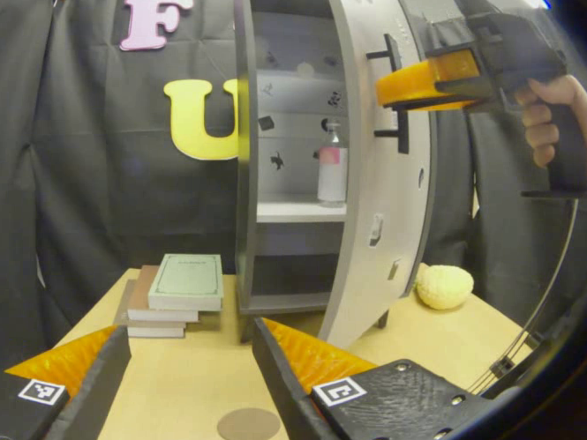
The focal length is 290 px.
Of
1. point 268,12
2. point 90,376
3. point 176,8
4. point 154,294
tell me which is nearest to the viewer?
point 90,376

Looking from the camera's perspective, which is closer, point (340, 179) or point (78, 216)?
point (340, 179)

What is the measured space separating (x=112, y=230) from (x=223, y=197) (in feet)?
1.444

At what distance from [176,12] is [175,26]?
80mm

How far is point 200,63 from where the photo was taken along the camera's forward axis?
82.7 cm

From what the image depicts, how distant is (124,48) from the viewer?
73.4cm

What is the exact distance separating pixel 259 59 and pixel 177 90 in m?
0.333

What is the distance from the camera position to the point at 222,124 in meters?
0.879

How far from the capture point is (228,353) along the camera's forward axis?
589 millimetres

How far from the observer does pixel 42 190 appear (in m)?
0.707

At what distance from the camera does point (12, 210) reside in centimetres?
59.2

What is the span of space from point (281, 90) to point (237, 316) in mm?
732

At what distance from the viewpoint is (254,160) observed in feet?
1.528

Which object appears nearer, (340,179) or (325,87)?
(340,179)

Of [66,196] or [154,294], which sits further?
[66,196]

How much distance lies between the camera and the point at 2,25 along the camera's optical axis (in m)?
0.324

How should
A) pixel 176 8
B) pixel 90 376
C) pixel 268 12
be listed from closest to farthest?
pixel 90 376 < pixel 268 12 < pixel 176 8

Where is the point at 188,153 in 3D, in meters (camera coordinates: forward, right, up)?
(0.869, -0.345, 0.253)

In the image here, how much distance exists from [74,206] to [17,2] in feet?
3.403

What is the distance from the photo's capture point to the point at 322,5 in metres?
0.600

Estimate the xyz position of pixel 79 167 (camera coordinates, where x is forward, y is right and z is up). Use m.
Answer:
(0.752, -0.733, 0.198)

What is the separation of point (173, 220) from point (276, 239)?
38.0 cm

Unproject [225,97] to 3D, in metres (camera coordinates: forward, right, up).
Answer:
(0.865, -0.210, 0.478)
